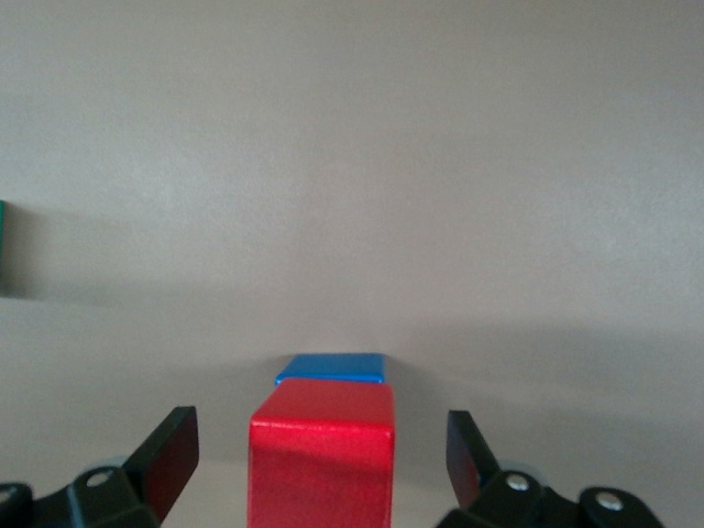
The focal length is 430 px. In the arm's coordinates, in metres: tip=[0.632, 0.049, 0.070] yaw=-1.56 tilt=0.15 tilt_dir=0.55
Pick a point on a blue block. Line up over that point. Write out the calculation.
Blue block: at (343, 367)
Spot straight below the gripper: (326, 420)
Offset right in the image ≈ 0.002 m
Offset up in the image ≈ 0.010 m
Image right, in the arm's axes = (cos(yaw), sin(yaw)) = (cos(-1.56), sin(-1.56)) = (0.011, -1.000)
Image up, in the arm's axes = (-sin(yaw), cos(yaw)) = (1.000, 0.011)
Move = offset right × image right + offset up × image up = 0.002 × (0.011, -1.000) + 0.010 × (1.000, 0.011) = (0.010, -0.002) m
Goal = tip + move = (0.632, 0.049) + (0.010, -0.002) = (0.642, 0.047) m
Distance to move = √(0.010² + (-0.002)²) = 0.010 m
Lined up to begin with (within 0.02 m)? 0.010 < 0.02, so yes
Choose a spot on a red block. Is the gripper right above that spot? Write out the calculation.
Red block: at (321, 433)
Spot straight below the gripper: (326, 420)
Offset right in the image ≈ 0.001 m
Offset up in the image ≈ 0.004 m
Image right, in the arm's axes = (cos(yaw), sin(yaw)) = (cos(-1.56), sin(-1.56)) = (0.011, -1.000)
Image up, in the arm's axes = (-sin(yaw), cos(yaw)) = (1.000, 0.011)
Move = offset right × image right + offset up × image up = 0.001 × (0.011, -1.000) + 0.004 × (1.000, 0.011) = (0.004, -0.001) m
Goal = tip + move = (0.632, 0.049) + (0.004, -0.001) = (0.636, 0.048) m
Distance to move = √(0.004² + (-0.001)²) = 0.004 m
Lined up (within 0.02 m)? 0.004 < 0.02, so yes
